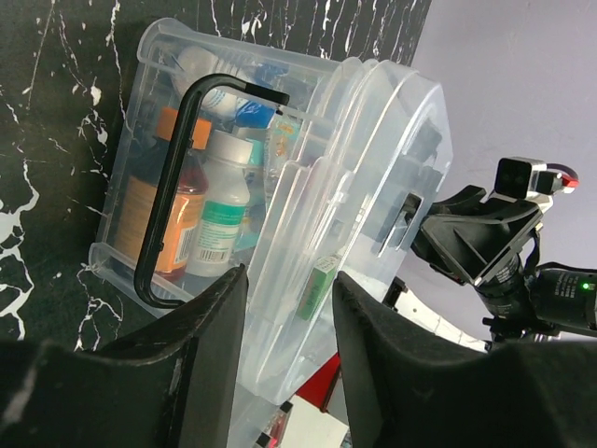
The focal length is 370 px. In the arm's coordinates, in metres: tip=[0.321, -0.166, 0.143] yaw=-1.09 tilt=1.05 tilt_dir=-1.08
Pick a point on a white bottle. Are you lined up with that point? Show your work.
White bottle: pixel (229, 153)
Going straight down, the gripper lands at: (287, 273)
Error right in the image ≈ 0.039 m (as if seen from straight overhead; perspective puts the point's pixel left of the landing spot)
Error up in the image ≈ 0.011 m
Image right, in the arm's axes = (cos(yaw), sin(yaw)) = (cos(-1.09), sin(-1.09)) = (0.462, -0.887)
Image up, in the arm's axes = (-sin(yaw), cos(yaw)) = (0.887, 0.462)
Move = error right × image right + error up × image up = 0.039 × (0.462, -0.887) + 0.011 × (0.887, 0.462) = (0.028, -0.030) m
New position = tip + move = (0.321, -0.166) + (0.028, -0.030) = (0.349, -0.196) m
Length of the move = √(0.028² + (-0.030)²) = 0.041 m
Lined up (within 0.02 m)? 0.041 ≥ 0.02, so no
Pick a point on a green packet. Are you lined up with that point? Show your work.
Green packet: pixel (322, 275)
Going straight down, the gripper lands at: (287, 273)
Error right in the image ≈ 0.008 m
Error up in the image ≈ -0.003 m
Image right, in the arm's axes = (cos(yaw), sin(yaw)) = (cos(-1.09), sin(-1.09)) = (0.462, -0.887)
Image up, in the arm's axes = (-sin(yaw), cos(yaw)) = (0.887, 0.462)
Move = error right × image right + error up × image up = 0.008 × (0.462, -0.887) + (-0.003) × (0.887, 0.462) = (0.001, -0.008) m
New position = tip + move = (0.321, -0.166) + (0.001, -0.008) = (0.322, -0.174) m
Length of the move = √(0.001² + (-0.008)²) = 0.008 m
Lined up (within 0.02 m)? 0.008 < 0.02, so yes
